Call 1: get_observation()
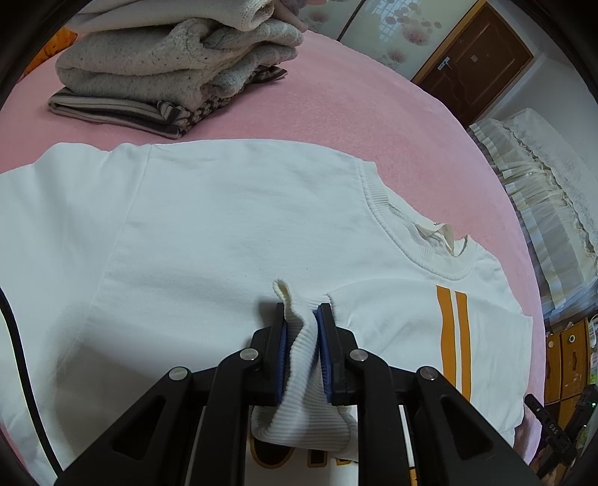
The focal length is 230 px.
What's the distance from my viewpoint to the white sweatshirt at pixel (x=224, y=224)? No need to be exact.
Along the camera's viewing axis, the white sweatshirt at pixel (x=224, y=224) is 12cm out.
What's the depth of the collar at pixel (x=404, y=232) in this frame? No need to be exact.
In camera coordinates, the collar at pixel (x=404, y=232) has a depth of 17cm.
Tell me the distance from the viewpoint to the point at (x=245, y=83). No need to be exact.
The camera is separated from the point at (x=245, y=83) by 21cm.
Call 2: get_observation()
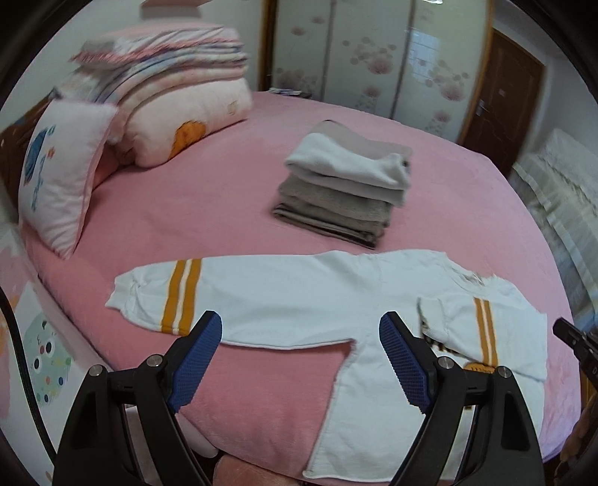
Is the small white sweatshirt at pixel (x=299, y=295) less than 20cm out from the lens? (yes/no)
no
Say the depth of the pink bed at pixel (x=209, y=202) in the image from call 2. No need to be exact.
Measured from the camera, the pink bed at pixel (x=209, y=202) in the image from call 2 is 49cm away.
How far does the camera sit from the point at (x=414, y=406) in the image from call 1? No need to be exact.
The image puts the point at (x=414, y=406) in the image from call 1 at a depth of 6cm.
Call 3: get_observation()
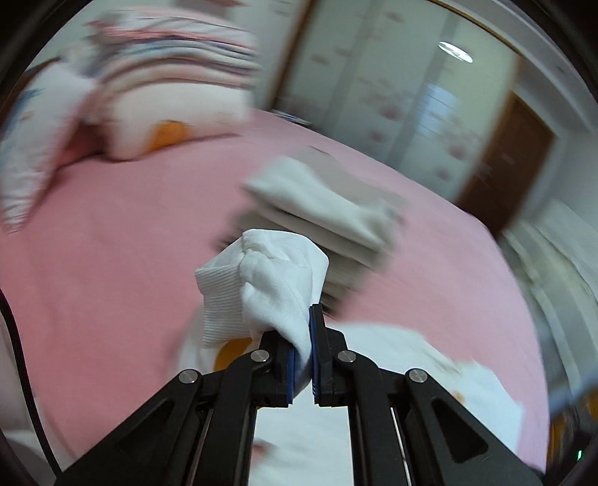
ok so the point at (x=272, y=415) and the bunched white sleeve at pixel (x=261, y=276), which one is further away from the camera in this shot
Looking at the point at (x=272, y=415) and the bunched white sleeve at pixel (x=261, y=276), the one further back is the point at (x=272, y=415).
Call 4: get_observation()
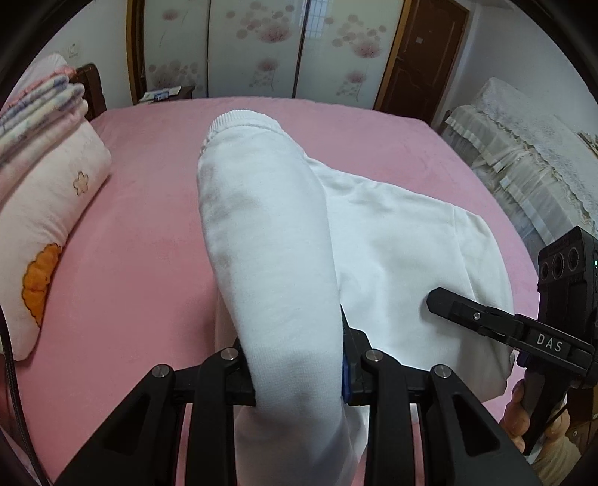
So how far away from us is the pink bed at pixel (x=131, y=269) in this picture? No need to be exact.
The z-distance from the camera to the pink bed at pixel (x=131, y=269) is 38cm.
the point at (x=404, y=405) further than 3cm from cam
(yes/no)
yes
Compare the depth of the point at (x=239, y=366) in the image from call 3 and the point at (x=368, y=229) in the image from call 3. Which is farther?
Of the point at (x=239, y=366) in the image from call 3 and the point at (x=368, y=229) in the image from call 3, the more remote from the camera is the point at (x=368, y=229) in the image from call 3.
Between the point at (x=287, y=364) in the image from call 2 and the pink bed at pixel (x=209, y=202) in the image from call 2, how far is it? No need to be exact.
Measured in 3D, the distance from the pink bed at pixel (x=209, y=202) in the image from call 2 to the point at (x=287, y=364) in the image from call 2 is 38cm.
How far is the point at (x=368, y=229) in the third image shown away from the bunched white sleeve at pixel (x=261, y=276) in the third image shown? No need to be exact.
Between the point at (x=368, y=229) in the third image shown and the bunched white sleeve at pixel (x=261, y=276) in the third image shown, the distance is 21cm.
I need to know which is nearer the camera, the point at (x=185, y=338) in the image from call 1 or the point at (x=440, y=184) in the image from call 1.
Measured from the camera, the closer of the point at (x=185, y=338) in the image from call 1 and the point at (x=440, y=184) in the image from call 1 is the point at (x=185, y=338) in the image from call 1.
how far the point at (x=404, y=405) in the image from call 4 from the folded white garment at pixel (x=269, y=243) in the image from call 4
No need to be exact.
Straight-line distance, the point at (x=404, y=405) in the image from call 4 to the folded white garment at pixel (x=269, y=243) in the image from call 4: 8cm.
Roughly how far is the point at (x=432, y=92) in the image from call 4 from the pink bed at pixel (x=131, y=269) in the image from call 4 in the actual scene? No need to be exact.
A straight line from the point at (x=432, y=92) in the image from call 4 to the pink bed at pixel (x=131, y=269) in the image from call 4 would be 315cm long.
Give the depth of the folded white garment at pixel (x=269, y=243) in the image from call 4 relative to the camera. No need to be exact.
The camera depth at the folded white garment at pixel (x=269, y=243) in the image from call 4 is 10cm.
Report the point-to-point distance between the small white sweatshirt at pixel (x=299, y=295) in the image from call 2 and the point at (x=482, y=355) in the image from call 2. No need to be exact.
From the small white sweatshirt at pixel (x=299, y=295) in the image from call 2 to the point at (x=482, y=355) in the image from call 2 it is 34cm.
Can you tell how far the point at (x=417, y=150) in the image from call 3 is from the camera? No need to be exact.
From the lens, the point at (x=417, y=150) in the image from call 3 is about 175cm away.
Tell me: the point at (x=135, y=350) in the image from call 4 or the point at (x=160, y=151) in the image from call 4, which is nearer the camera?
From the camera's viewpoint, the closer of the point at (x=135, y=350) in the image from call 4 and the point at (x=160, y=151) in the image from call 4 is the point at (x=135, y=350) in the image from call 4.
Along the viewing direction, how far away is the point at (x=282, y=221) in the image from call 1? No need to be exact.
Seen from the camera, the point at (x=282, y=221) in the image from call 1 lies at a depth of 13cm.
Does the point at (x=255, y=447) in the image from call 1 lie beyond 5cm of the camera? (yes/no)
yes
